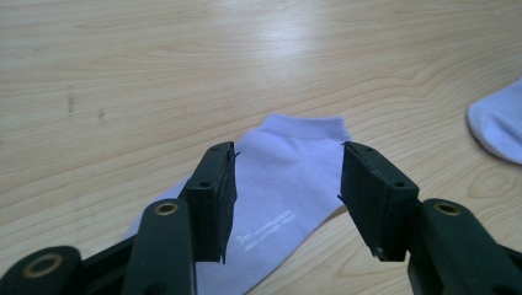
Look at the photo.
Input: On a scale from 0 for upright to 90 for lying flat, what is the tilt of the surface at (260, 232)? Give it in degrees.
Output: 84 deg
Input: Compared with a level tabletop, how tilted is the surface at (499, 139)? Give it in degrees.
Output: 7 deg
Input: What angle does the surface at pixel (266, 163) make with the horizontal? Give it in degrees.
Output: 19 deg
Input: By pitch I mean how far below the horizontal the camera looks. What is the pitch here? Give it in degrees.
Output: 57 deg
